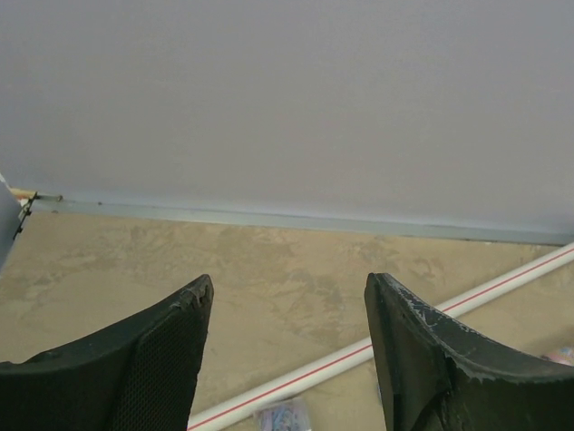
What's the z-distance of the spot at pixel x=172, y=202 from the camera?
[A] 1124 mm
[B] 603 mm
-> B
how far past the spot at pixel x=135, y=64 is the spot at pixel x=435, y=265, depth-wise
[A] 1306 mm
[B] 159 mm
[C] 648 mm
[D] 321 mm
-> B
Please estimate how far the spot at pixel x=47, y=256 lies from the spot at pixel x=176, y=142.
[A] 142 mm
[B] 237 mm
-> B
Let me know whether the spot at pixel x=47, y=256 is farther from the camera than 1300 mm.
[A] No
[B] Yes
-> A
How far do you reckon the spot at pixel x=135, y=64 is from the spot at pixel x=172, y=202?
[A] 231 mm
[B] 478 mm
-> A
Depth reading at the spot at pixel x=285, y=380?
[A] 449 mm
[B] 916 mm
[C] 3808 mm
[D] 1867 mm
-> A
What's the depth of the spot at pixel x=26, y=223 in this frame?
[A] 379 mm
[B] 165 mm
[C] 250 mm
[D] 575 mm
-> D
